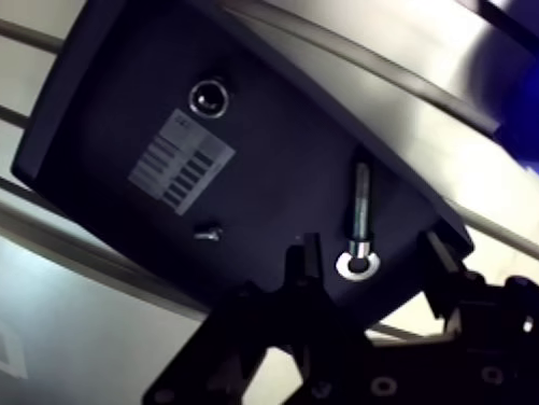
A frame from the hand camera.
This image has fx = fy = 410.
1. What distance is the barcode label at <185, 156> from the camera at?
19.7 cm
2. How far should the jaws open to grab the barcode label at <185, 156>?
3.7 cm
3. From the camera, how far is the black tray at <147, 45>?
16.9 cm
